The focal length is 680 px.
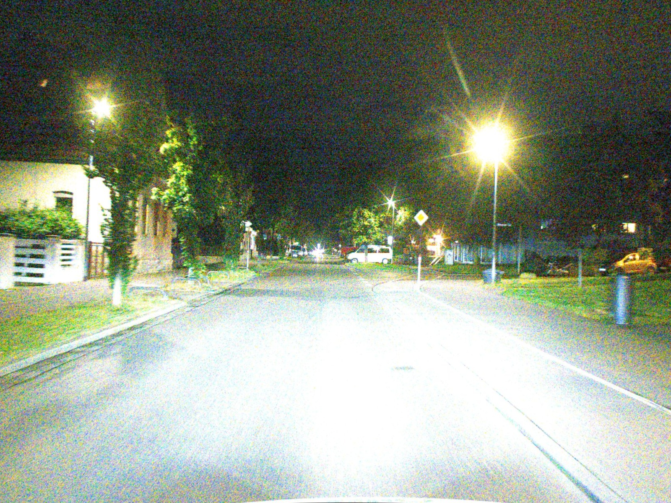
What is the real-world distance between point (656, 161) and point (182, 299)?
132ft

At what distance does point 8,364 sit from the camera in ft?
27.4

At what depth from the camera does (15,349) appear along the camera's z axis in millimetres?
9339

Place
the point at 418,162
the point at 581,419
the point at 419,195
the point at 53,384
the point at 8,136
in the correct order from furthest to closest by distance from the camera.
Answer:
the point at 418,162, the point at 419,195, the point at 8,136, the point at 53,384, the point at 581,419

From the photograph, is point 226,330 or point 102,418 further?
point 226,330

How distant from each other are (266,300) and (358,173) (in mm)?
49154

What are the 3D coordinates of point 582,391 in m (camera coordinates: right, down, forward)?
(2.68, 1.45, 7.32)

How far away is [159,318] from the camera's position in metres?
15.0

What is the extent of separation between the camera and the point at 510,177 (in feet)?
158

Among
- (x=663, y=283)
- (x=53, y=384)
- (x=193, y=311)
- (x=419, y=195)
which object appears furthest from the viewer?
(x=419, y=195)

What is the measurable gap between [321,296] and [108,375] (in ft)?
48.0

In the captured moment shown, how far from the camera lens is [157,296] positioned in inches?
796

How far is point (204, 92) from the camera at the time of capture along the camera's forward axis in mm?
23737

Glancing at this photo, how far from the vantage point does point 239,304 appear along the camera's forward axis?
1879 cm

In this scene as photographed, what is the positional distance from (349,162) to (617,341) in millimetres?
60403

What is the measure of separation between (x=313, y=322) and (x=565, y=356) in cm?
592

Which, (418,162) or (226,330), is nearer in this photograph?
(226,330)

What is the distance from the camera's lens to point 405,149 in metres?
69.9

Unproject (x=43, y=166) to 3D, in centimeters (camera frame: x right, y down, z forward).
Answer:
(-1246, -349, 2911)

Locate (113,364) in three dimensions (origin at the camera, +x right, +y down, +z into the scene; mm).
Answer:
(-2932, 1421, 9015)

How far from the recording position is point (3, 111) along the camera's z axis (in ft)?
97.0

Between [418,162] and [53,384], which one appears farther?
[418,162]

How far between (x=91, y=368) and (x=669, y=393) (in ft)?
22.4
